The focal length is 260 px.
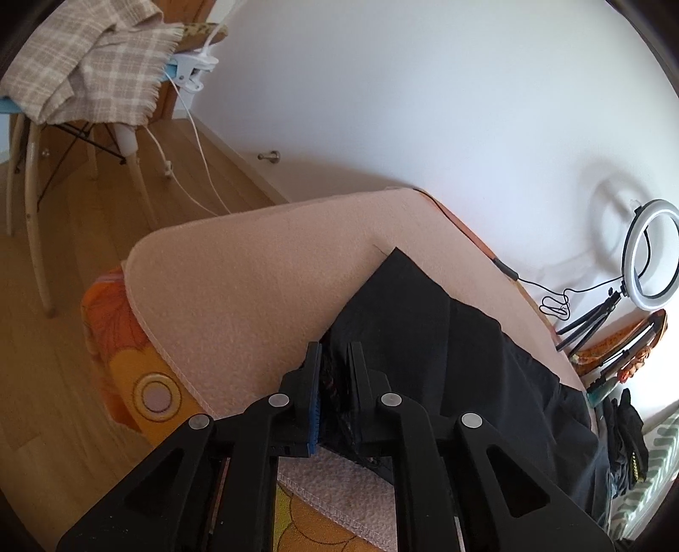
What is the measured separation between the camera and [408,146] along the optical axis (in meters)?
0.568

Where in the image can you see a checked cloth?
(93, 63)

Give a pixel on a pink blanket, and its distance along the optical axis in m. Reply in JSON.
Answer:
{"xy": [254, 276], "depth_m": 0.160}

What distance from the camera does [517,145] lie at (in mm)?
419

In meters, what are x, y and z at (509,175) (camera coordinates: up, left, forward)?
(0.241, -0.399, 0.458)

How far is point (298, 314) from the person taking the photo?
0.158 meters

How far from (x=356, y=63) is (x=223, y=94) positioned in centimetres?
64.9

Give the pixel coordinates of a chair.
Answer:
(33, 184)

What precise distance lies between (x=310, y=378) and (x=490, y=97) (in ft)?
2.211

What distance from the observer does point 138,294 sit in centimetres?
10.8

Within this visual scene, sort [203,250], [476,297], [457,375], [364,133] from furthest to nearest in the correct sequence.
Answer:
[364,133] > [476,297] > [457,375] > [203,250]

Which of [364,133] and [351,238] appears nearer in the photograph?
[351,238]

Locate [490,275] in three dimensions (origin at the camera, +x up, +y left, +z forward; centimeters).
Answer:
(1.1, -28.0, 40.8)

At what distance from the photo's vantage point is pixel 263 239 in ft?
0.617

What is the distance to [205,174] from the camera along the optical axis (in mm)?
750

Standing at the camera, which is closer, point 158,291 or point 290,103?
point 158,291

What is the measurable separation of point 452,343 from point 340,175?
612mm

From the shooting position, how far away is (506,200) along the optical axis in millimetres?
481

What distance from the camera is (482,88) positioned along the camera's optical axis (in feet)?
1.343

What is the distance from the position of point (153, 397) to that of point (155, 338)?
0.029 meters
